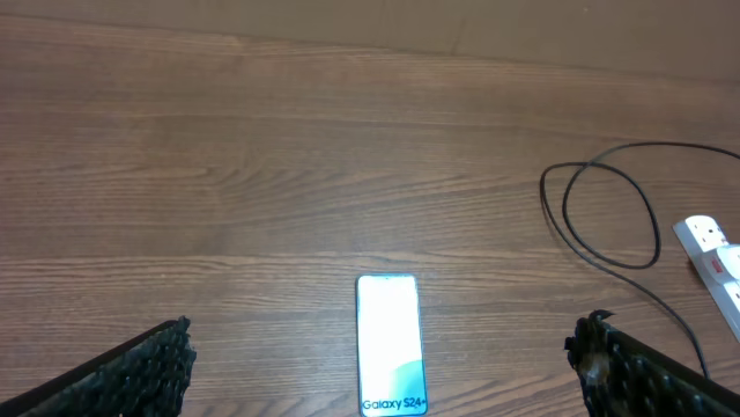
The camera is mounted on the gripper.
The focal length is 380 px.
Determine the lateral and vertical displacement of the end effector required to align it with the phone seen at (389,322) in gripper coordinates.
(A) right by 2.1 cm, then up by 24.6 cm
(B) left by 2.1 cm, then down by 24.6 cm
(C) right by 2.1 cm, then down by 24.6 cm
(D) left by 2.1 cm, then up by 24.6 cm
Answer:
C
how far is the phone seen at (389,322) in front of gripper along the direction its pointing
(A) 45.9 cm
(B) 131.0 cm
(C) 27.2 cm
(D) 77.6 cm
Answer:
C
